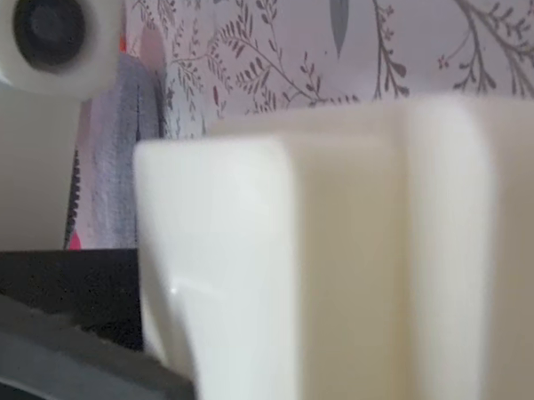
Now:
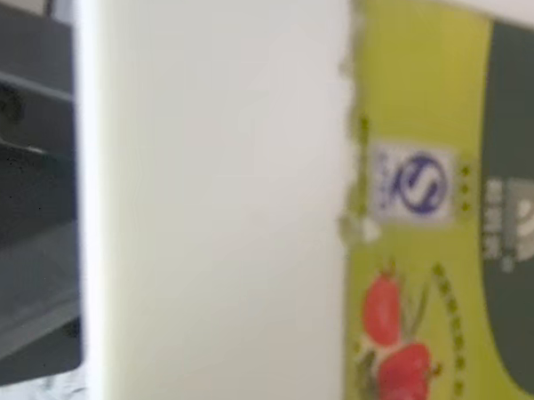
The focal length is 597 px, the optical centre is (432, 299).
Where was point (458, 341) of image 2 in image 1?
out of view
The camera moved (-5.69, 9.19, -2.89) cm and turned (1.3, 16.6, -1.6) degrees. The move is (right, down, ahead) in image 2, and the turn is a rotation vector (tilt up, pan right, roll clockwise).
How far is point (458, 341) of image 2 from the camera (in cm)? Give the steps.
Match in image 1: out of view, so can't triangulate
Estimated depth ≈ 6.9 cm
